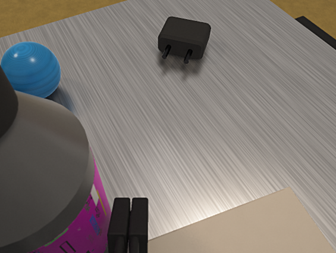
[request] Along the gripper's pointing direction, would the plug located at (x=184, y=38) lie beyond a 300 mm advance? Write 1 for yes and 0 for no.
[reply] 0
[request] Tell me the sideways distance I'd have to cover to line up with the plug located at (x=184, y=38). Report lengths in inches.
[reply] 1.5 in right, approximately.
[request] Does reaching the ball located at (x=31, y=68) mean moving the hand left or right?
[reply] Left, judging by the image.
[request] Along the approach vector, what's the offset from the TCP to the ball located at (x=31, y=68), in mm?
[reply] That'd be 82 mm.
